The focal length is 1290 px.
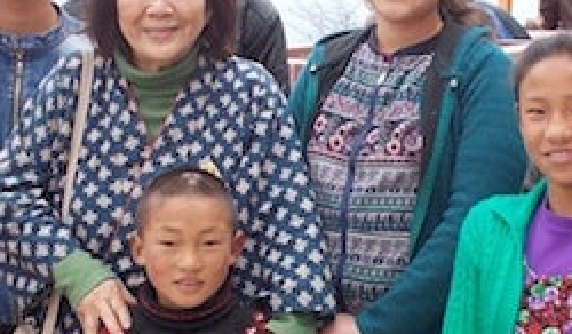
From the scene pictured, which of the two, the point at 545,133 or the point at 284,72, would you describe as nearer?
the point at 545,133

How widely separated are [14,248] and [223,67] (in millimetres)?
549

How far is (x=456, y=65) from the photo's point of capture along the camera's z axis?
2.58 metres

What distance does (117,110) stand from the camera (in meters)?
2.60

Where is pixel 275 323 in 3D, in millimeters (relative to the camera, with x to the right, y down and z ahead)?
(-20, 301, 2471)

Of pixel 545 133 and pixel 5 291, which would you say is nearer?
pixel 545 133

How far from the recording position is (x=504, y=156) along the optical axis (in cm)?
254

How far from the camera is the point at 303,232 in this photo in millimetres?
2533

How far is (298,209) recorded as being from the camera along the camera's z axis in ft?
8.37

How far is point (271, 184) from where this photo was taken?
2.59 metres

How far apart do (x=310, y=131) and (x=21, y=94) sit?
25.0 inches

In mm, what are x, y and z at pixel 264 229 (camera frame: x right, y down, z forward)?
(-43, 126, 2581)

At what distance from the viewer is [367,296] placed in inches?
102

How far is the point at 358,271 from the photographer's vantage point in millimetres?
2593

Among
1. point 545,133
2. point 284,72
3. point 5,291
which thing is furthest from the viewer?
point 284,72

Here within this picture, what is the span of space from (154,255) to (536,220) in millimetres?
721

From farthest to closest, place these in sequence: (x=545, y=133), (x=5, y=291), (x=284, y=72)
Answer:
(x=284, y=72) → (x=5, y=291) → (x=545, y=133)

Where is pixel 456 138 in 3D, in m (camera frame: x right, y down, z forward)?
(0.34, -0.06, 2.55)

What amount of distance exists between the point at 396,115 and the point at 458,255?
1.10 ft

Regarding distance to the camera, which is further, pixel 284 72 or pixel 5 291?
pixel 284 72

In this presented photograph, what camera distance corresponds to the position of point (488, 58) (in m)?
2.59

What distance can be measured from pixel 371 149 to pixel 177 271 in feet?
1.57

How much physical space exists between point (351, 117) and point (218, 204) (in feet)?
1.28
